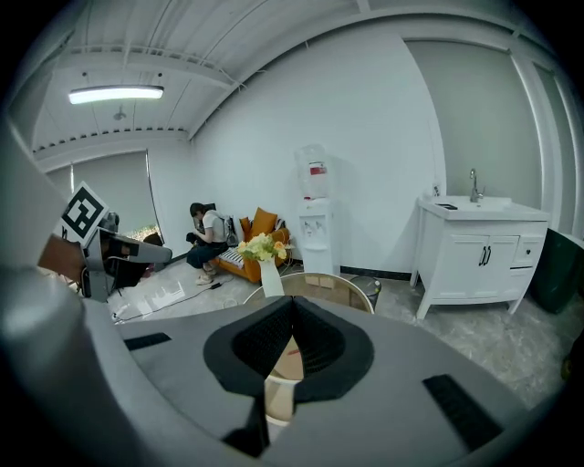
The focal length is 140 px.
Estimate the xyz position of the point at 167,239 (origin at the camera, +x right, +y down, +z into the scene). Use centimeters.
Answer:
(-275.6, 24.3, 239.2)

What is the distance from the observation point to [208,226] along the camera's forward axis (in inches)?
58.17

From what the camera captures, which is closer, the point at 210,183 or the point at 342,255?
the point at 342,255

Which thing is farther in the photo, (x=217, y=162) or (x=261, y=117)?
(x=217, y=162)

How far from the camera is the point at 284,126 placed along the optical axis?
4.440 ft

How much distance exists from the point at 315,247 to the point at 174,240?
3.122 m

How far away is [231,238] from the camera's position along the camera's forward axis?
1696 millimetres

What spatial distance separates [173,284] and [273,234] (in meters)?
1.779

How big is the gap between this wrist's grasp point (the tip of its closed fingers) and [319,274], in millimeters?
752

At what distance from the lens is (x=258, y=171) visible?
173.4 cm

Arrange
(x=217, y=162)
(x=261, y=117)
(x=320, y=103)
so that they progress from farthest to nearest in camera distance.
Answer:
1. (x=217, y=162)
2. (x=261, y=117)
3. (x=320, y=103)

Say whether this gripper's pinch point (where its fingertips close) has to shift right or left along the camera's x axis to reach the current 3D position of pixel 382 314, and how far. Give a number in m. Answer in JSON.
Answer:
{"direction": "right", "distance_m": 0.689}

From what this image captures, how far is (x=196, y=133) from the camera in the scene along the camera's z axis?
8.016 feet

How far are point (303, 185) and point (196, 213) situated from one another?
1.338 metres

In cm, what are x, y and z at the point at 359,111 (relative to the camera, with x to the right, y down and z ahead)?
(57.4, -102.7, 93.4)

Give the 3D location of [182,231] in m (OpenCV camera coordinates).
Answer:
(-2.514, 0.067, 2.645)

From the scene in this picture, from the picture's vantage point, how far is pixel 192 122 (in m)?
2.146

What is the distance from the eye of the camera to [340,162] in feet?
3.860

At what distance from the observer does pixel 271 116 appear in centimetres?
139.4

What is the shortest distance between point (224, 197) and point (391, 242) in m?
2.562

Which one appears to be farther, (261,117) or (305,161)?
(261,117)

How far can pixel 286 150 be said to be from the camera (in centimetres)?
142.8

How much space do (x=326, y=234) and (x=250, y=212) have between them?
1326 millimetres

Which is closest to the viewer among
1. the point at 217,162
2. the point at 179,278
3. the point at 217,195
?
the point at 179,278

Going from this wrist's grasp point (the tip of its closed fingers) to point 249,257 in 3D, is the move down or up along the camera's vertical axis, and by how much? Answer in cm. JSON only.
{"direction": "down", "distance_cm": 7.0}

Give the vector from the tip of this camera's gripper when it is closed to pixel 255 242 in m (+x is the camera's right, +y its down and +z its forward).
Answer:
(-0.153, 0.004, 0.451)

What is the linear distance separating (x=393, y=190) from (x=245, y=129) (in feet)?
6.562
